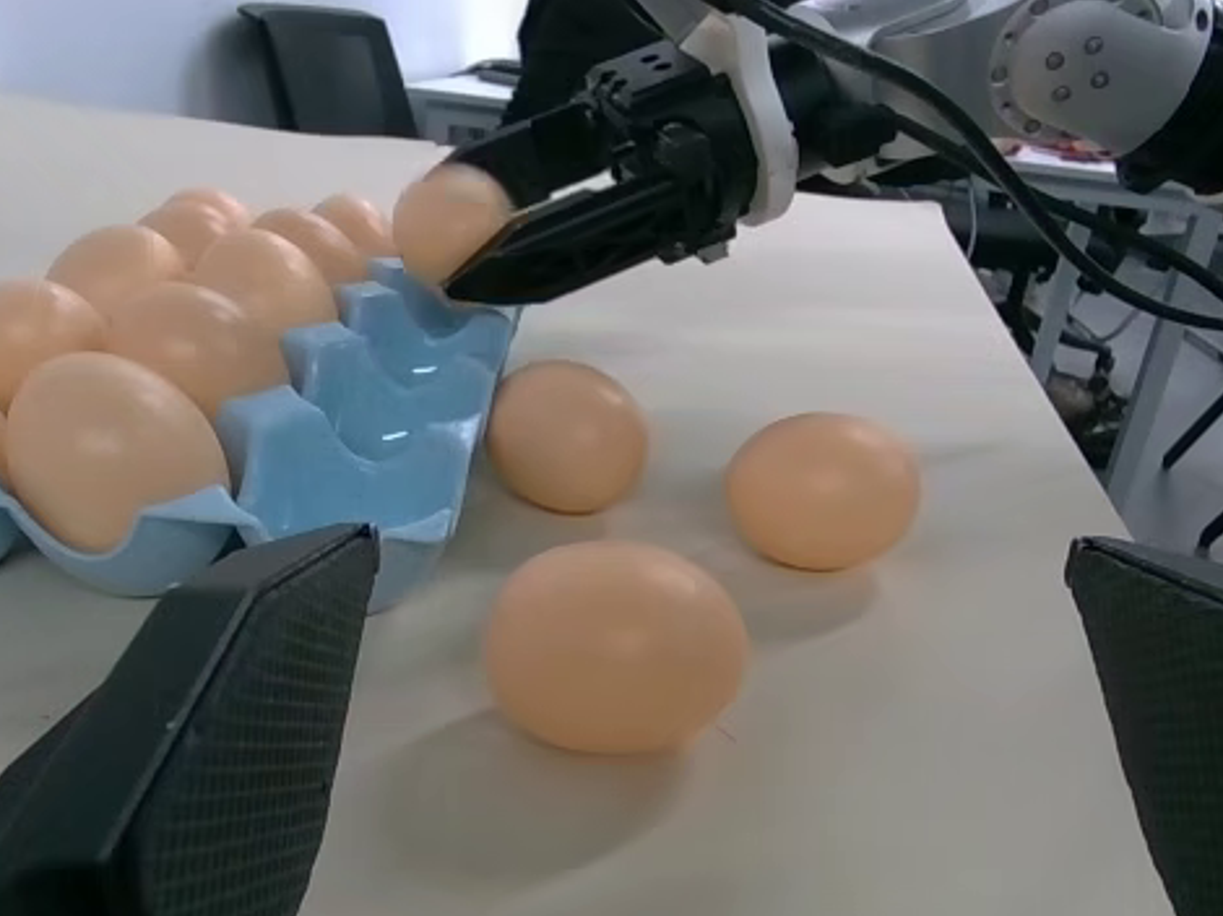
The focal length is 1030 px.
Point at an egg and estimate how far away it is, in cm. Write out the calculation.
Location: (615, 644)
Endpoints: (485, 647), (748, 647)
Size in the image = 748 - 485 = 263 px
Physical size ≈ 4.9 cm
Depth = focal length × physical size / size in the image = 1030 × 4.9 / 263 = 19.2 cm
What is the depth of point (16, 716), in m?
0.191
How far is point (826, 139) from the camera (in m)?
0.318
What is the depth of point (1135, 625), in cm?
9.0
